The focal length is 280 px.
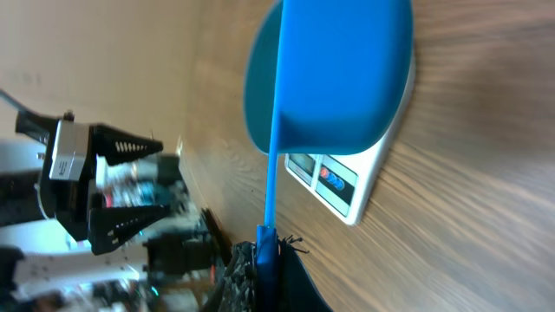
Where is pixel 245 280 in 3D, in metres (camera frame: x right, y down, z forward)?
(-0.007, 0.030, 0.066)

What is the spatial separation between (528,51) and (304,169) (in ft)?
0.833

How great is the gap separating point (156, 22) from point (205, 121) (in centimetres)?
40.9

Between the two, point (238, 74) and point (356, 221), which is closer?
point (356, 221)

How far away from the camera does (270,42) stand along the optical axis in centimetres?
34.8

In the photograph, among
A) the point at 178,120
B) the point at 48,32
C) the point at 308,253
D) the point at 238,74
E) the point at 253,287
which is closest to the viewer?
the point at 253,287

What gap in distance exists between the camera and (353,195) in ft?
1.000

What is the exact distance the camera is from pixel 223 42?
779 millimetres

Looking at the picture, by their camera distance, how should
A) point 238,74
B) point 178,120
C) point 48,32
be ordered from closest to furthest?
point 238,74 → point 48,32 → point 178,120

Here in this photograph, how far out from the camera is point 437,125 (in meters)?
0.251

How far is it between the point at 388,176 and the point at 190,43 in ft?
3.110

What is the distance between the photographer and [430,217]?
25.0 centimetres

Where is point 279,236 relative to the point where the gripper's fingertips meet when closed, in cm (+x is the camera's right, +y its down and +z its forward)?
(0.8, 9.9, 36.7)

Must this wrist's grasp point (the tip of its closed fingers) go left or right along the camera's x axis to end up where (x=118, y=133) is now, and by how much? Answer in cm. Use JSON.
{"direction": "left", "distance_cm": 19.3}

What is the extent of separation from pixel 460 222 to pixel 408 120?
0.104 meters

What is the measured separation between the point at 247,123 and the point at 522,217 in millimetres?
274

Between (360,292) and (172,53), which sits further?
(172,53)

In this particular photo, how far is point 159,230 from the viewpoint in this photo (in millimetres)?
582

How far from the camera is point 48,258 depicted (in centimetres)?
46.9

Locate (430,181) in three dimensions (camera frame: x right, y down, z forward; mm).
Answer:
(141, 24, 252)

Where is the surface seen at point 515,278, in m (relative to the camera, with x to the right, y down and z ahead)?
(0.169, 0.087, 0.195)

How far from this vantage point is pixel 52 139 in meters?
0.247

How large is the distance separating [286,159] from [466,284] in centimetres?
26.7

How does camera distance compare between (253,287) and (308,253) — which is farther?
(308,253)

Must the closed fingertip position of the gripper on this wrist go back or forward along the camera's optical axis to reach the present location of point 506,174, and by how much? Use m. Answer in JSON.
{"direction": "forward", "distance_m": 0.109}

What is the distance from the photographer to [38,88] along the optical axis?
0.885 meters

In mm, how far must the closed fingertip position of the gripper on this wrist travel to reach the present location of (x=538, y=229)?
200
